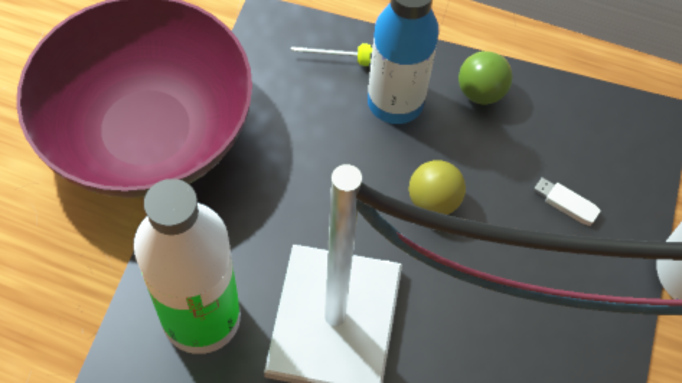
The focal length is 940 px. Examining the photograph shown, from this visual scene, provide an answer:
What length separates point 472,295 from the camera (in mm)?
707

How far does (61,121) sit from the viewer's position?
74.6cm

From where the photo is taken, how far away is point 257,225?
729mm

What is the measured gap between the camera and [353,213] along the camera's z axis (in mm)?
524

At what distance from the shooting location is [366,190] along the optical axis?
50.8cm

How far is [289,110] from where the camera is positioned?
2.561 ft

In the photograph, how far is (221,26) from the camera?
745mm

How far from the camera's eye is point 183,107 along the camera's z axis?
77.4 cm
